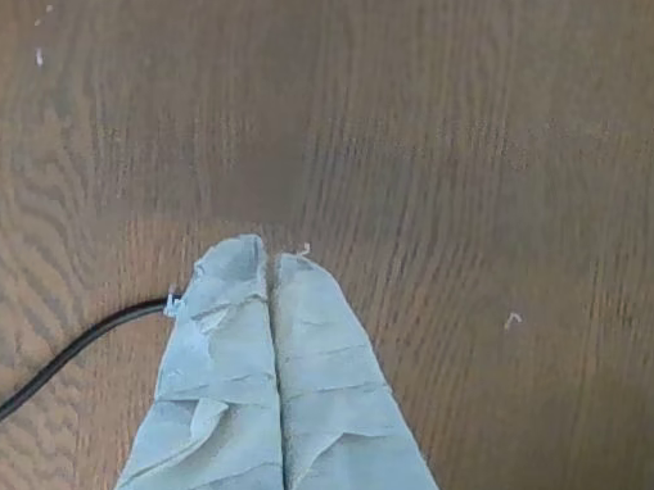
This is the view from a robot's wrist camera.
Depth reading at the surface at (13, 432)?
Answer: ~55.8 centimeters.
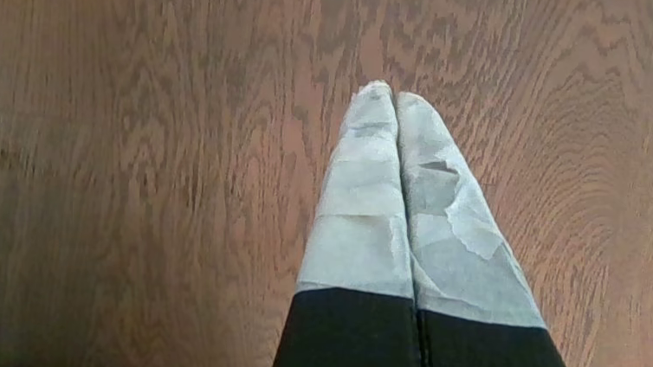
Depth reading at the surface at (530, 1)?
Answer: ~54.6 centimeters.
